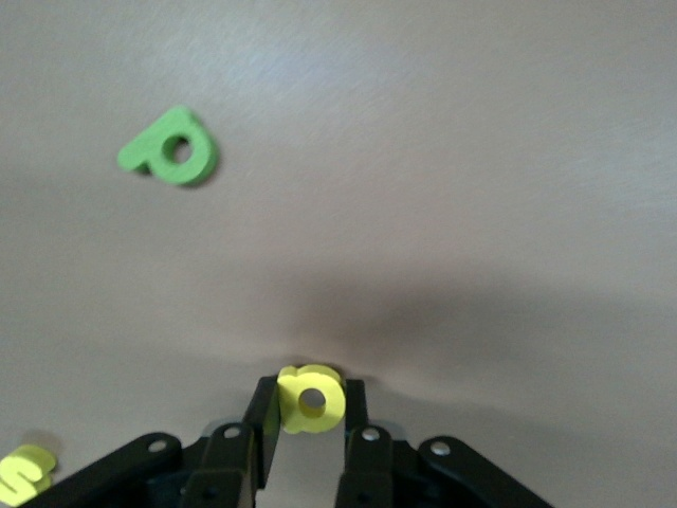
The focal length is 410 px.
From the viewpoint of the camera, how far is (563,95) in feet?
0.488

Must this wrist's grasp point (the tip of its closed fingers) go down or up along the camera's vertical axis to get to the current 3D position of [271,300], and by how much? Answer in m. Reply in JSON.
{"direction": "up", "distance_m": 0.042}

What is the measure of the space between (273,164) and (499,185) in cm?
8.6

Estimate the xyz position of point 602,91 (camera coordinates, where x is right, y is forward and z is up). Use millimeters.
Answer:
(95, 148, 60)

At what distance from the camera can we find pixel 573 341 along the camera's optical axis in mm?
163

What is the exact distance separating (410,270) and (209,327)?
85mm

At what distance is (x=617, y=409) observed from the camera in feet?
0.545

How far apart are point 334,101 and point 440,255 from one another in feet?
0.233

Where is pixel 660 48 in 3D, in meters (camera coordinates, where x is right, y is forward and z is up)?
(0.114, 0.145, 0.074)

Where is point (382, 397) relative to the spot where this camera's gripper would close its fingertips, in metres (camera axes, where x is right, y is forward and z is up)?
(0.028, 0.006, 0.001)

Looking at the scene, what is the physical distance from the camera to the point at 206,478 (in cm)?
9.3

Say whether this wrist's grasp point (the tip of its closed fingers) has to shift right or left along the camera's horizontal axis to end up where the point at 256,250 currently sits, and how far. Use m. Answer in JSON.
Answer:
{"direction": "left", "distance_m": 0.023}

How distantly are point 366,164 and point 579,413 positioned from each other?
134 mm

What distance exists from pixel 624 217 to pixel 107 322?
0.210m

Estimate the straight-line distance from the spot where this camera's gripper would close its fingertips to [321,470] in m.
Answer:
0.035

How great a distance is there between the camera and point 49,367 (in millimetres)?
174

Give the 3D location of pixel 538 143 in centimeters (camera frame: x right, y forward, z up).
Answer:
(7.4, 15.2, 4.2)

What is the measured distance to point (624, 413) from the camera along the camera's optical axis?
166mm

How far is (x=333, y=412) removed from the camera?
15.1 cm

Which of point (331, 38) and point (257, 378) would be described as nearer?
point (331, 38)

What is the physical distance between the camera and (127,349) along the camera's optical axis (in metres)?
0.171

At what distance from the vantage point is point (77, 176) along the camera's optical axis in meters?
0.160

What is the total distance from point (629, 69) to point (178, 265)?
18.5cm
